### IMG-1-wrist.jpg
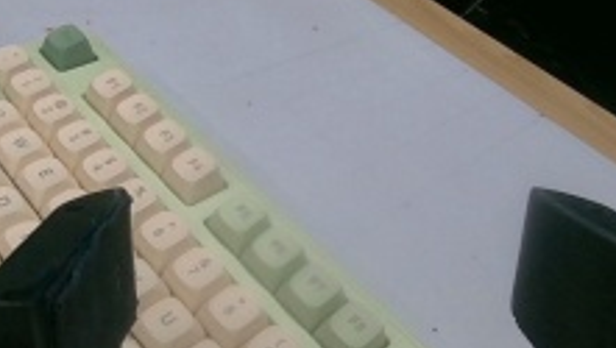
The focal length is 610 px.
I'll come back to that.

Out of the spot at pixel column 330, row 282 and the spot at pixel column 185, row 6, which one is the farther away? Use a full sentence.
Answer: Out of the spot at pixel column 330, row 282 and the spot at pixel column 185, row 6, the one further from the camera is the spot at pixel column 185, row 6.
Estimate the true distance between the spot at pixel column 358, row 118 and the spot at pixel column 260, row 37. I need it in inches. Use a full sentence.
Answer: A string stretched from the spot at pixel column 358, row 118 to the spot at pixel column 260, row 37 would measure 3.5 inches.
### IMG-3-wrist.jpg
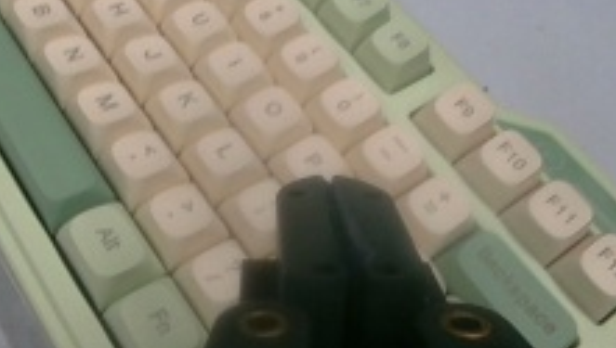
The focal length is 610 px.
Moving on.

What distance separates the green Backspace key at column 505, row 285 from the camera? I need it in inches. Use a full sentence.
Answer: The z-distance from the camera to the green Backspace key at column 505, row 285 is 5.9 inches.
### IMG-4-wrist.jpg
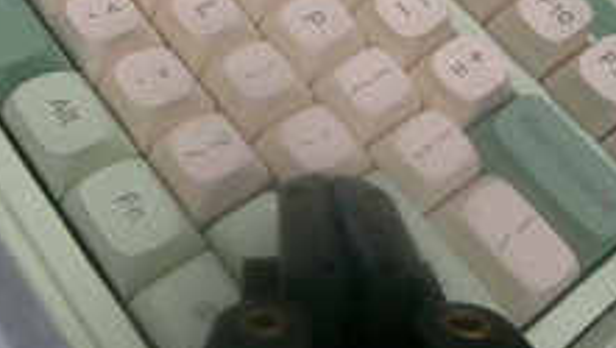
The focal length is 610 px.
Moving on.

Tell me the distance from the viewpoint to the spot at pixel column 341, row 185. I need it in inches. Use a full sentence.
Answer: The spot at pixel column 341, row 185 sits 4.0 inches from the camera.
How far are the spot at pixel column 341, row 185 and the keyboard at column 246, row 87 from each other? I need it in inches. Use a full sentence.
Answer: The 3D distance between the spot at pixel column 341, row 185 and the keyboard at column 246, row 87 comes to 1.3 inches.
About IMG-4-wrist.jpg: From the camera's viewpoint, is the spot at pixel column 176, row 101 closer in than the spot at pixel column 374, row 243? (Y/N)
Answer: N.
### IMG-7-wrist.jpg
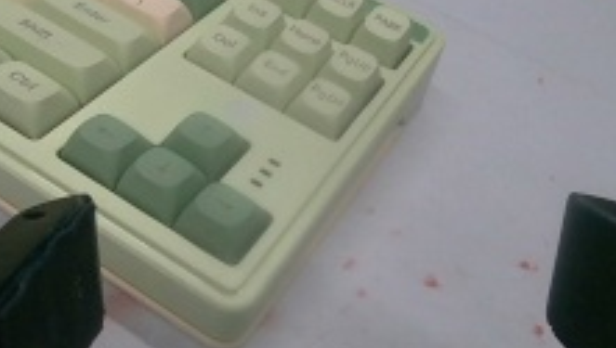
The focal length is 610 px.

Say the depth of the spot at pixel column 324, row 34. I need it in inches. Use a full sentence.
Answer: From the lens, the spot at pixel column 324, row 34 is about 8.2 inches away.
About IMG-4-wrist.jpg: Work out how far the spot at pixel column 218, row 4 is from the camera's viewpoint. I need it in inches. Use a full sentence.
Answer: From the lens, the spot at pixel column 218, row 4 is about 5.1 inches away.
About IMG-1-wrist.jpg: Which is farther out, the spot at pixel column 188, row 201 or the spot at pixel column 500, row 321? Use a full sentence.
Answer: Measured from the camera, the farther of the spot at pixel column 188, row 201 and the spot at pixel column 500, row 321 is the spot at pixel column 500, row 321.
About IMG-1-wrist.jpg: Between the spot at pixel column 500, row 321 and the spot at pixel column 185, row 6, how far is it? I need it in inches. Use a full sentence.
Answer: The 3D distance between the spot at pixel column 185, row 6 and the spot at pixel column 500, row 321 comes to 10.5 inches.
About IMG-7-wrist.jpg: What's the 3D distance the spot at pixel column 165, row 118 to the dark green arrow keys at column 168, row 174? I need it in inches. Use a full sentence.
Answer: Taking depth into account, the spot at pixel column 165, row 118 and the dark green arrow keys at column 168, row 174 are 1.1 inches apart.
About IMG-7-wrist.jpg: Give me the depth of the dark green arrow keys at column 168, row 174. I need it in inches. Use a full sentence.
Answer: The dark green arrow keys at column 168, row 174 is at a depth of 6.1 inches.
